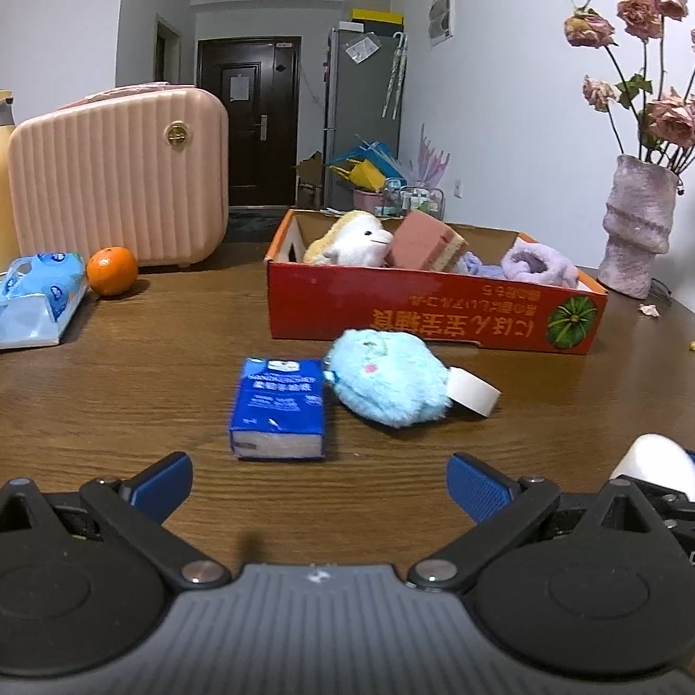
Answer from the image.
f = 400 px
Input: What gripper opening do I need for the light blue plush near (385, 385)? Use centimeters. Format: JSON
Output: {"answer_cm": 8.4}
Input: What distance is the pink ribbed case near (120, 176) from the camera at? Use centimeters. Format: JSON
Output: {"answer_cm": 40.9}
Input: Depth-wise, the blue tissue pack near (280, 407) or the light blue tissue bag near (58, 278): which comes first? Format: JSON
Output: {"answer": "blue tissue pack"}
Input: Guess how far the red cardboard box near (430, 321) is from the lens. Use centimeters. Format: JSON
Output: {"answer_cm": 33.4}
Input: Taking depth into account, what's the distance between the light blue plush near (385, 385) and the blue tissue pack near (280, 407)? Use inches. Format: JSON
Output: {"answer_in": 2.5}
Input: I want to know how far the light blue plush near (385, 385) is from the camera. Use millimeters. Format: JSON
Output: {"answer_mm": 240}
